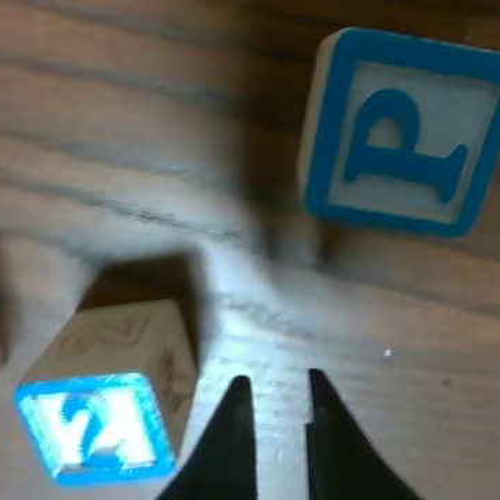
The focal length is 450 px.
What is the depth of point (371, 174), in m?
0.073
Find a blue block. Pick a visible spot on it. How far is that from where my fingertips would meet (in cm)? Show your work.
Where the fingertips would meet: at (266, 413), depth ≈ 9.5 cm
Blue block: at (92, 415), depth ≈ 9.5 cm
Ahead = object depth - fingertip depth = 9.5 - 9.5 = 0.0 cm
Right of the fingertips ≈ -3.7 cm
Down from the fingertips ≈ 0.1 cm
Total distance = sqrt(ahead^2 + right^2 + down^2) = sqrt(0.0^2 + (-3.7)^2 + 0.1^2) = 3.7 cm
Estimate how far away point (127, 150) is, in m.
0.103
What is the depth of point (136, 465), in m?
0.100
